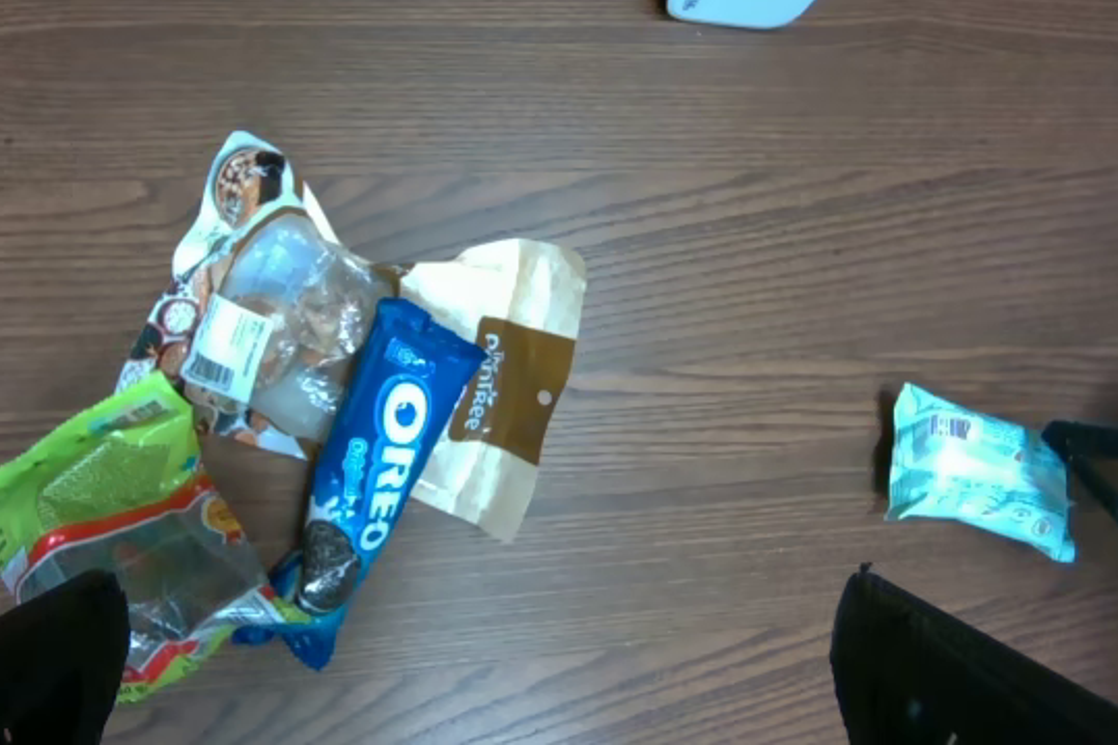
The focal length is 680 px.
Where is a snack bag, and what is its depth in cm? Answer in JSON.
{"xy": [102, 503], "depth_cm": 30.9}
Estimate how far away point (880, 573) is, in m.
0.425
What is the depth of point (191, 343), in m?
0.338
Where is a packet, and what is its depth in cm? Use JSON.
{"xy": [977, 474], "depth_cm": 40.0}
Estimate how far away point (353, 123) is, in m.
0.388
